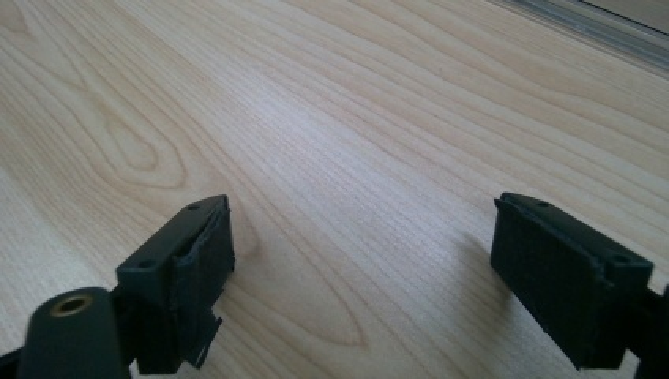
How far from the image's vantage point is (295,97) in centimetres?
13.5

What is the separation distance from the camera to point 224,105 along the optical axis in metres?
0.133

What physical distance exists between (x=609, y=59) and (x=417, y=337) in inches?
5.67

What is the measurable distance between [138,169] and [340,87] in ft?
0.264

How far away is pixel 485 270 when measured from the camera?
0.102 meters

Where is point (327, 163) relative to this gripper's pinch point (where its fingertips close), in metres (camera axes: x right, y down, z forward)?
(-0.011, -0.016, 0.008)

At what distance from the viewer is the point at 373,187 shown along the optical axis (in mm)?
115

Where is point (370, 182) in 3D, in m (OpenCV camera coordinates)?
(0.012, -0.002, 0.116)

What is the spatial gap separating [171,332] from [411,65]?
0.129m

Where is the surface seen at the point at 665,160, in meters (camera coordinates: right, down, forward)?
(0.117, -0.010, 0.121)

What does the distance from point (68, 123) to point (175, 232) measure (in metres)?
0.096

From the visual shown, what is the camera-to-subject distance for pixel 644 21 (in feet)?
0.496

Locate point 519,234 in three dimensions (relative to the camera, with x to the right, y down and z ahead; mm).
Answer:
(42, 10, 77)

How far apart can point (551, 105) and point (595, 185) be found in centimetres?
3.6

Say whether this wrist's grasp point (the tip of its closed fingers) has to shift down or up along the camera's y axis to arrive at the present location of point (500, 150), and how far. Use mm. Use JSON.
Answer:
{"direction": "up", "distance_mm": 20}

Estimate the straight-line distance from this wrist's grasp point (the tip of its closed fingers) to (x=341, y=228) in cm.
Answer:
0.9

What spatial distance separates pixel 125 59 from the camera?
14.6cm

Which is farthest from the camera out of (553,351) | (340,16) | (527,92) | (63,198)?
(340,16)

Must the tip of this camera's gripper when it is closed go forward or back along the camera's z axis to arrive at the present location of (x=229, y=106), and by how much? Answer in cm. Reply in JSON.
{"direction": "forward", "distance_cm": 2.0}

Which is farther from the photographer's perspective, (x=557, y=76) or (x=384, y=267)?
(x=557, y=76)

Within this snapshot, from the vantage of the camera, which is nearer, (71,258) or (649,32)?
(71,258)

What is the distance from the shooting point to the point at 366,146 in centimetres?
12.3

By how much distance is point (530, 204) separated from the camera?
78 mm

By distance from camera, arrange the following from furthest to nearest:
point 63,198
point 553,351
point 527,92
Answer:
point 527,92 → point 63,198 → point 553,351

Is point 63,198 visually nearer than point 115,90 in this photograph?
Yes

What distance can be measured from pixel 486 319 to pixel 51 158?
0.153 meters

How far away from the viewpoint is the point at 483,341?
0.093 metres
